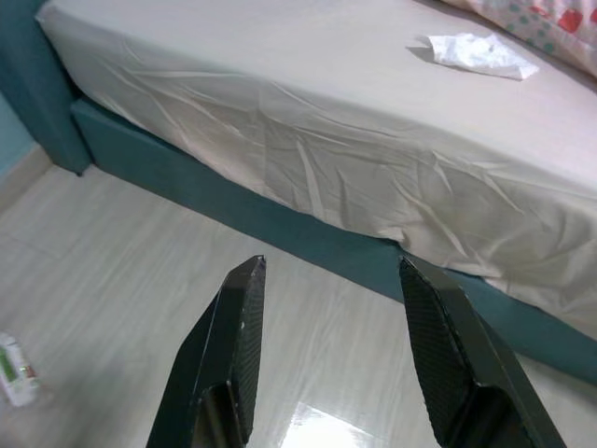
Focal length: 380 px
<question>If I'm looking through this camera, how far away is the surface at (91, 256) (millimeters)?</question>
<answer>794 millimeters.</answer>
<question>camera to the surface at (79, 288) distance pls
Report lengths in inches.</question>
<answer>29.9 inches.</answer>
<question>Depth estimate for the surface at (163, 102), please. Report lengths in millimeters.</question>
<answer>628 millimeters.</answer>
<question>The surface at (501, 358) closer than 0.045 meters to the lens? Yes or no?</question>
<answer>No.</answer>
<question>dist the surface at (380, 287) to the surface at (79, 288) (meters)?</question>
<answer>0.619 meters.</answer>
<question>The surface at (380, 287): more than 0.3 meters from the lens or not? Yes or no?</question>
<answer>Yes.</answer>
